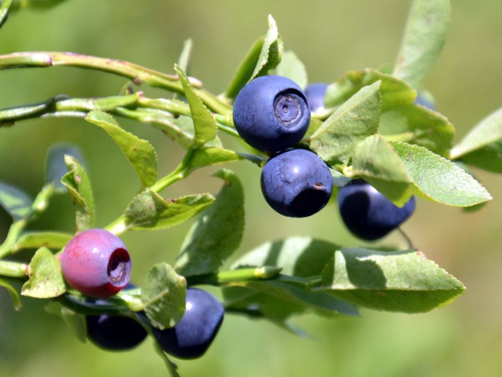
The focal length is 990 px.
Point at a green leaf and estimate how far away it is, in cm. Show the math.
Position in the image: (389, 280)
Opposite edges: (323, 271), (464, 289)
Size in the image = sqrt((464 - 323)^2 + (289 - 271)^2) = 142 px
True size ≈ 1.5 cm
Distance = focal length * true size / size in the image = 990 * 1.5 / 142 = 10.5 cm
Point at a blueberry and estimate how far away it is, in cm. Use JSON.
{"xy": [271, 113], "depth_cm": 10.0}
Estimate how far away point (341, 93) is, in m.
0.124
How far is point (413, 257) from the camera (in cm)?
10.4
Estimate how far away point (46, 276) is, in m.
0.105
